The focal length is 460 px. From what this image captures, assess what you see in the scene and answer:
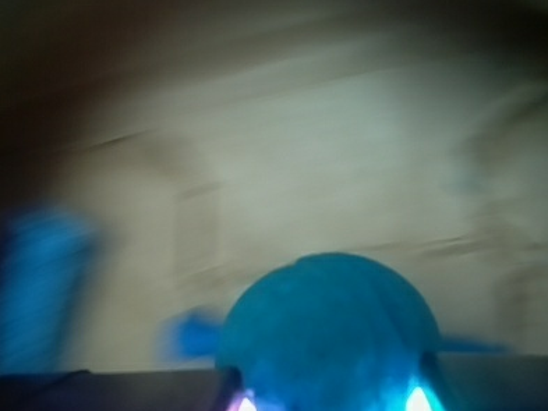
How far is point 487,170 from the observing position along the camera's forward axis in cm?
16.1

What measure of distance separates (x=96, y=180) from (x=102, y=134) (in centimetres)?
1.7

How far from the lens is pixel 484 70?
0.162 m

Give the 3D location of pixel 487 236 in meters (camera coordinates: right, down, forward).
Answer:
(0.077, 0.011, 0.160)

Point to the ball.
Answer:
(332, 354)

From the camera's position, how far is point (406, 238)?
6.44 inches

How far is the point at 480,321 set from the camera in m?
0.158

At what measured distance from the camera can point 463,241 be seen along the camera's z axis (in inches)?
6.33

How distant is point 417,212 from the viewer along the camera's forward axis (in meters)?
0.164

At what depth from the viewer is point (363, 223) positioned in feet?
0.545

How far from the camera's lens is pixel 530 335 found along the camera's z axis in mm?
155

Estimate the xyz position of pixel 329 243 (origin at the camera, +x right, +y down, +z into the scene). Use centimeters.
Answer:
(2.0, 1.4, 16.6)
